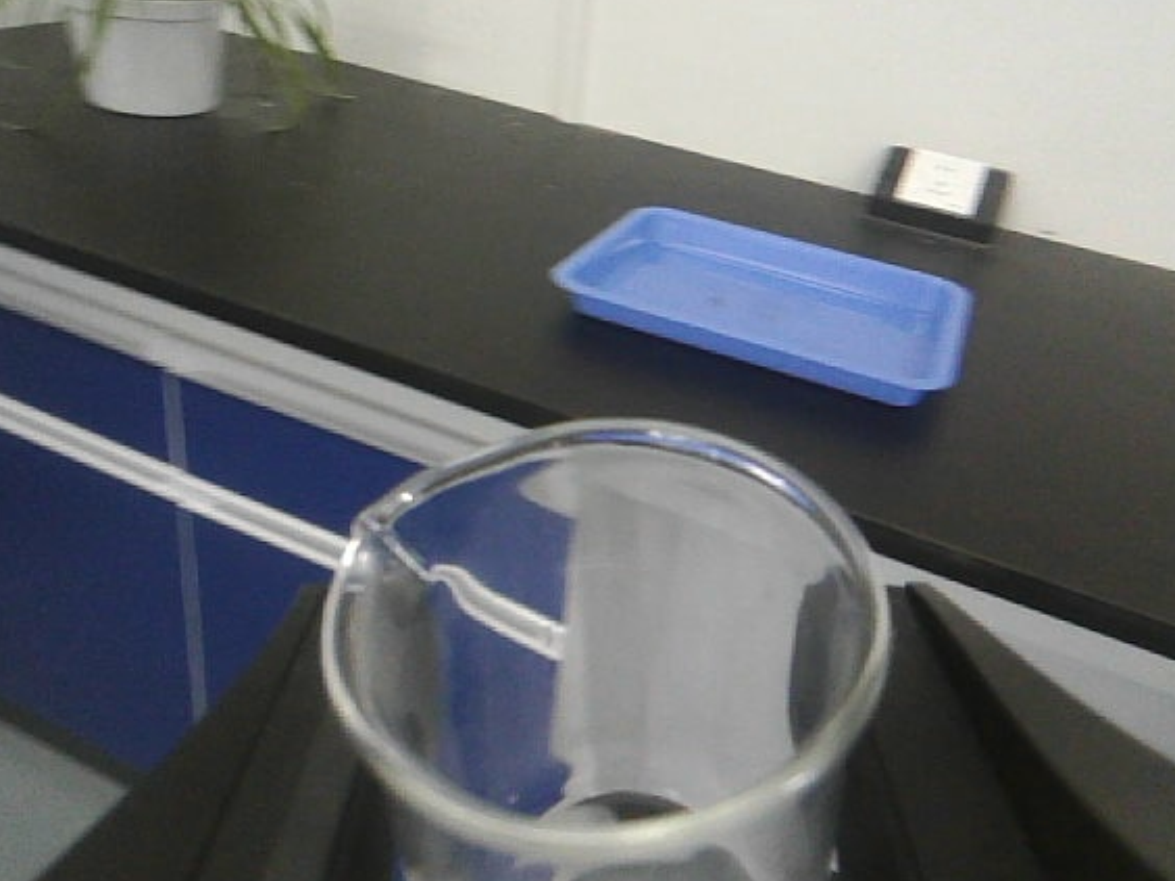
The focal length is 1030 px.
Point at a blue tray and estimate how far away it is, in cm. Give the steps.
Location: (846, 321)
Edge pixels: (577, 251), (961, 353)
Size in the image = sqrt((961 - 577)^2 + (353 - 251)^2) = 397 px
Physical size: about 33.7 cm
Distance from the camera = focal length * physical size / size in the image = 1030 * 33.7 / 397 = 87.4 cm
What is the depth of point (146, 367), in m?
0.92
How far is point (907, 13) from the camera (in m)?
1.23
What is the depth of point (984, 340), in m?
0.94
